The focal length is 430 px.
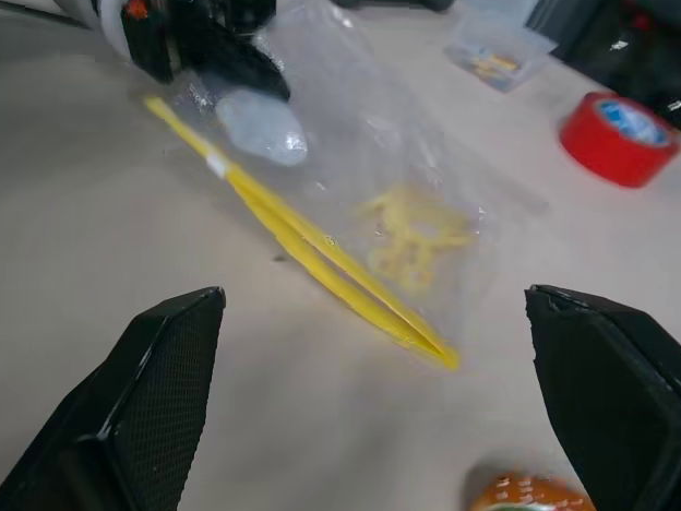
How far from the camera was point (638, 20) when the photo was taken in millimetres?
838

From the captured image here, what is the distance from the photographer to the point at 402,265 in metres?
0.277

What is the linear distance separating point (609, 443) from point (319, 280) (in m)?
0.187

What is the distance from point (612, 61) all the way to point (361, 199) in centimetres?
86.3

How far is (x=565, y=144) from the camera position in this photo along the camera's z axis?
45.9 centimetres

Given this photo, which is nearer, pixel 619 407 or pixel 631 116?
pixel 619 407

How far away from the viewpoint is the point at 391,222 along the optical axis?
11.69 inches

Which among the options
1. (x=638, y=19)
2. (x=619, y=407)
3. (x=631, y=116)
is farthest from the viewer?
(x=638, y=19)

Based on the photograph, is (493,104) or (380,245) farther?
(493,104)

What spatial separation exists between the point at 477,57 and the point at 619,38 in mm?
558

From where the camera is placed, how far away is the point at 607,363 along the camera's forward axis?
6.8 centimetres

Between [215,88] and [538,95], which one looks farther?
[538,95]

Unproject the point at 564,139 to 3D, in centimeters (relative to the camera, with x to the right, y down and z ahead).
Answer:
(23.9, -12.4, 46.0)

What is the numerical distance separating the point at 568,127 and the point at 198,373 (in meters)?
0.493

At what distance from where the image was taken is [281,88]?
25.4 centimetres

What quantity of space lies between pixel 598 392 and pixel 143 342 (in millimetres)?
74

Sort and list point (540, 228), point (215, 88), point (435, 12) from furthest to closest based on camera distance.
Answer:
point (435, 12) → point (540, 228) → point (215, 88)

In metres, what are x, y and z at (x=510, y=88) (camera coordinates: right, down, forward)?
(0.202, -0.198, 0.513)

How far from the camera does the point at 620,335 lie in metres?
0.068

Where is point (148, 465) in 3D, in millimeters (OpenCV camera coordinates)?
(-28, 31, 63)

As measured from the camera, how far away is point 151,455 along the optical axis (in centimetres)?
6.4

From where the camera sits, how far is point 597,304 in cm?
7.7

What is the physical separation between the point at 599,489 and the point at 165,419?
71 millimetres
